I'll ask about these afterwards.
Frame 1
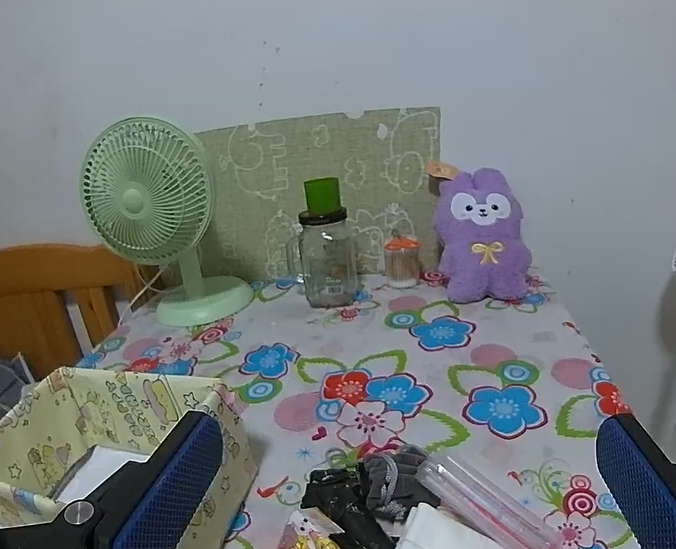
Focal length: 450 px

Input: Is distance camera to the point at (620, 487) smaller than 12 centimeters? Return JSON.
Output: {"answer": true}
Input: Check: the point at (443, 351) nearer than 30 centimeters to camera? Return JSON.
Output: {"answer": false}
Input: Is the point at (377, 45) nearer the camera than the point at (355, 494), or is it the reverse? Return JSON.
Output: {"answer": "point at (355, 494)"}
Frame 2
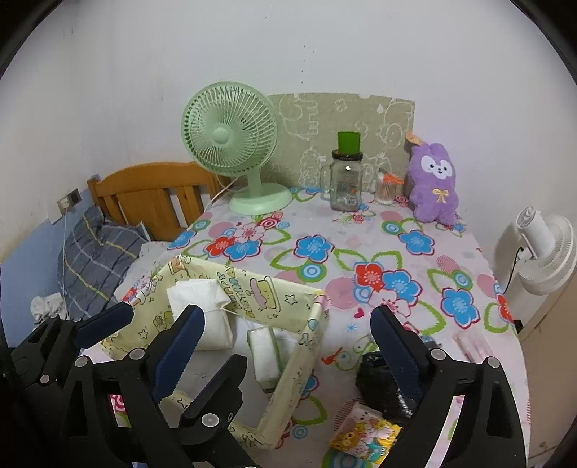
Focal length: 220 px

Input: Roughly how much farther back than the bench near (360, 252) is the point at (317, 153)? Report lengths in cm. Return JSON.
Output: {"answer_cm": 19.5}
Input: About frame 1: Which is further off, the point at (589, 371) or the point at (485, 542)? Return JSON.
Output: {"answer": "point at (589, 371)"}
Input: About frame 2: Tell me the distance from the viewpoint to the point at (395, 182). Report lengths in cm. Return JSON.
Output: {"answer_cm": 47.6}
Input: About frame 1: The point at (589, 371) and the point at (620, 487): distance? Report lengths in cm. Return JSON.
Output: {"answer_cm": 40.6}
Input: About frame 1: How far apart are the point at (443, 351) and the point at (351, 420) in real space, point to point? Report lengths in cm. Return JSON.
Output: {"answer_cm": 15.7}
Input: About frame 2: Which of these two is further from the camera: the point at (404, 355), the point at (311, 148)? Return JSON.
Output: {"answer": "point at (311, 148)"}
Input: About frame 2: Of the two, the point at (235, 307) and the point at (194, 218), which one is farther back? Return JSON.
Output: {"answer": "point at (194, 218)"}
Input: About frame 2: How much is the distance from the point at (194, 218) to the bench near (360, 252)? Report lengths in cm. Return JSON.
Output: {"answer_cm": 66.4}
